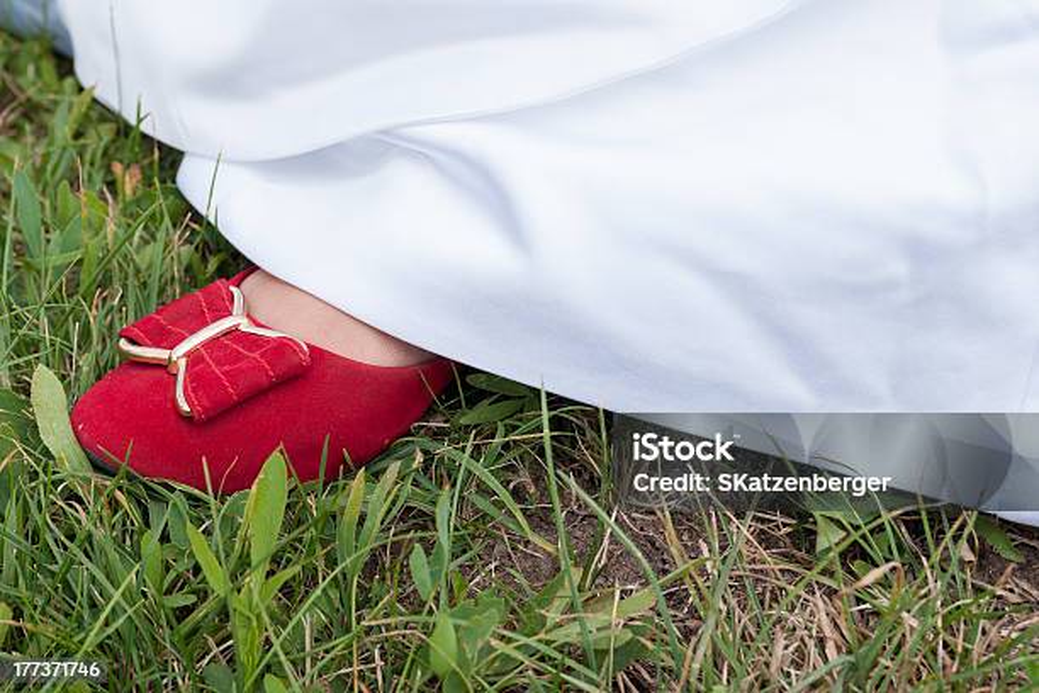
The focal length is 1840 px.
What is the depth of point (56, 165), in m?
0.939
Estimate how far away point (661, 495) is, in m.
0.780
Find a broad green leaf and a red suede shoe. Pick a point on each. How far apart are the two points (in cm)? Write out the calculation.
Broad green leaf: at (267, 510), depth ~ 71.9 cm
Red suede shoe: at (241, 398), depth ~ 76.4 cm
Gap across the image ~ 4.6 cm
Depth gap = 76.4 - 71.9 = 4.5 cm
Total distance = sqrt(gap across the image**2 + depth gap**2) = sqrt(4.6**2 + 4.5**2) = 6.4 cm
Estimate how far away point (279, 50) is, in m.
0.799
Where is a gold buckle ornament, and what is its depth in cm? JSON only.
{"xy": [197, 342], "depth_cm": 77.9}
